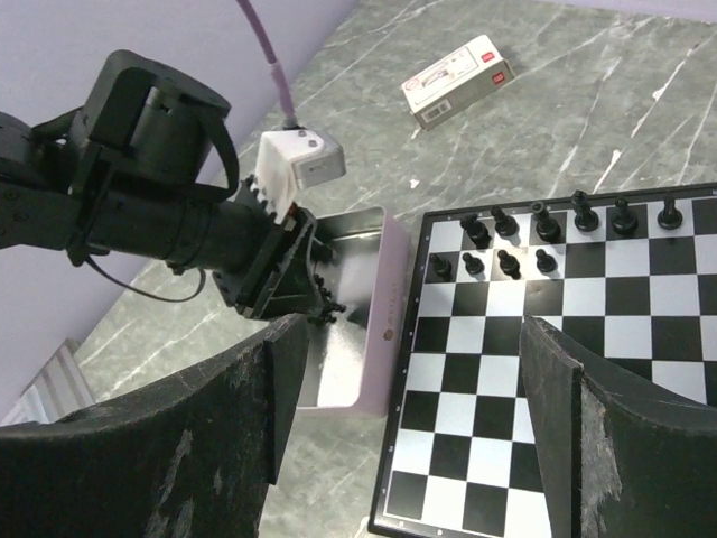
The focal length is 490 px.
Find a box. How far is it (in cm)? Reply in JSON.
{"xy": [471, 73], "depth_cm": 51.5}
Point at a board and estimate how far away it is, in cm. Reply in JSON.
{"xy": [659, 296], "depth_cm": 35.3}
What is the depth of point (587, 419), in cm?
8.5
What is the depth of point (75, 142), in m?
0.288
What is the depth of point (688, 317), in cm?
33.8
